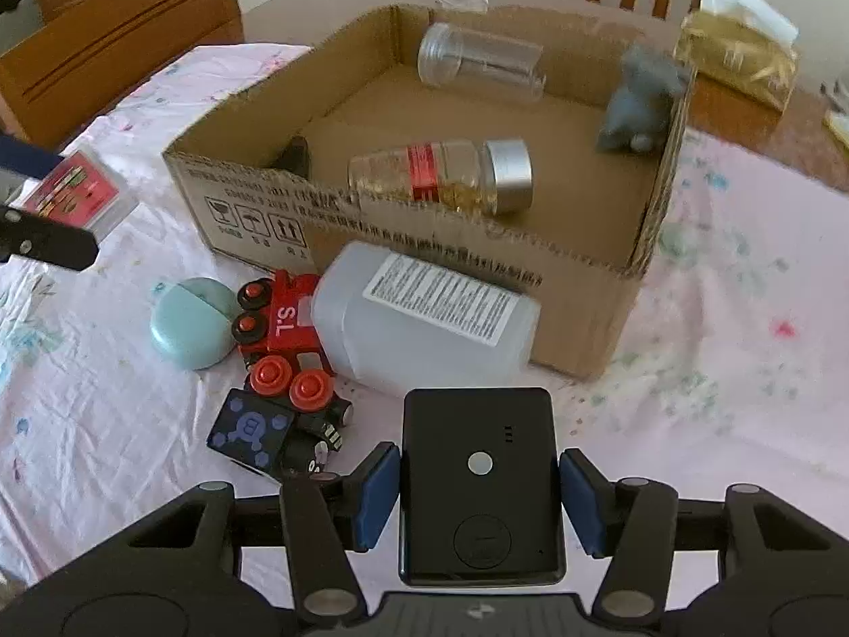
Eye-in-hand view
Given the open cardboard box at (429, 234), is the dark toy car down or up from it in the picture?
=> down
Picture-wise, does getting the teal round case at (193, 329) to the dark toy car require moving it down or up?
=> down
Image-space vertical direction needed to move the red toy train onto the capsule bottle at (444, 174): up or down?
=> up
If the open cardboard box at (429, 234) marks the destination, how far should the white bottle at (424, 322) travel left/right, up/down and forward/back as the camera sees it? (Unit: metres)
=> right: 0.000, then up: 0.035, then forward: 0.013
Taking the teal round case at (193, 329) as the fixed target, in which direction, right or left, must the white bottle at (424, 322) travel within the frame?
=> left
Left or right: which way does the dark toy car travel to reach the open cardboard box at (429, 234) in this shot?
=> right
